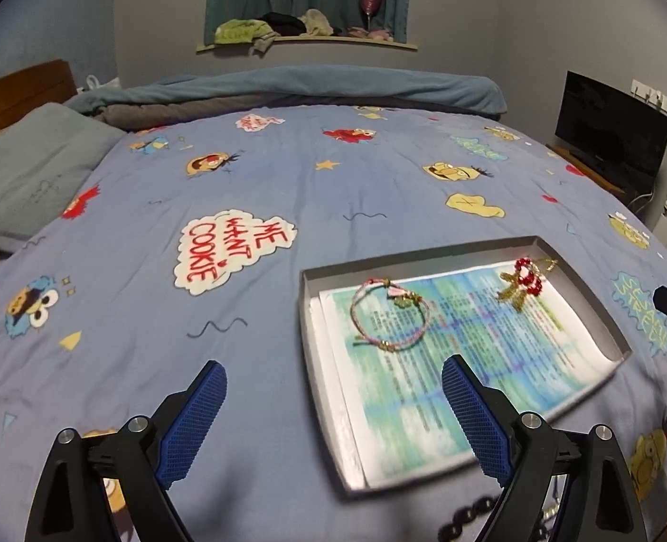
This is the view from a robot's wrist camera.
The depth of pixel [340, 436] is 0.18 meters.
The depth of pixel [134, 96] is 0.76 meters.
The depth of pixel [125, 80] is 1.39 meters.
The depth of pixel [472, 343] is 0.23 meters.
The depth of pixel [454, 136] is 0.71 meters.
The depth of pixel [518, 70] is 1.44 meters.
